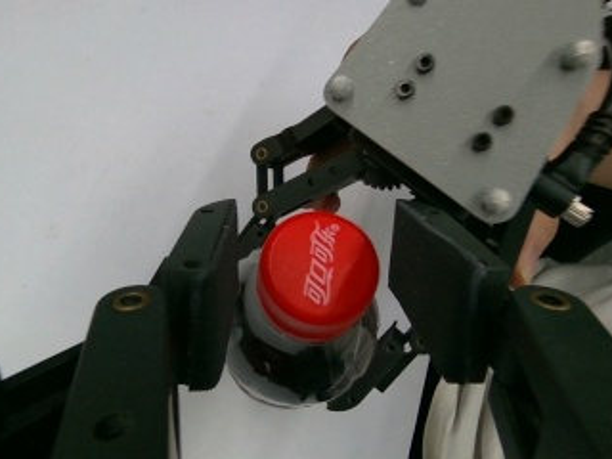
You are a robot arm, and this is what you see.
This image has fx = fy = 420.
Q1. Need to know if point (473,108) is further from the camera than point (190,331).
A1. Yes.

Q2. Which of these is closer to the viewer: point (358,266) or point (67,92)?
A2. It's point (358,266).

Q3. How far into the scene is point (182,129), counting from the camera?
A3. The camera is 334 millimeters from point (182,129).

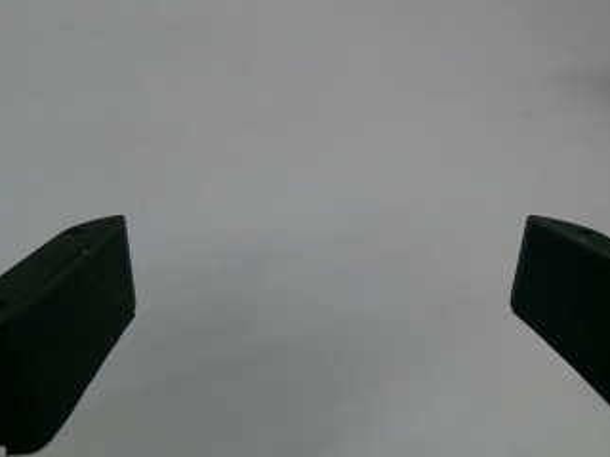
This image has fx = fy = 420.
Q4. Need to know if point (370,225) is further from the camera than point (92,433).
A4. Yes.

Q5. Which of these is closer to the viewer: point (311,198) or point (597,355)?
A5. It's point (597,355).

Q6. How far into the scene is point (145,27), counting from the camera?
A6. The camera is 293 millimeters from point (145,27).

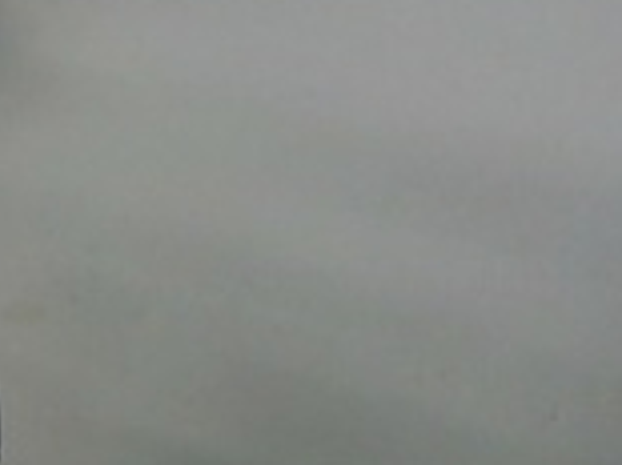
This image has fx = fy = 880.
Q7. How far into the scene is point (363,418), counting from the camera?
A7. The camera is 120 millimeters from point (363,418).

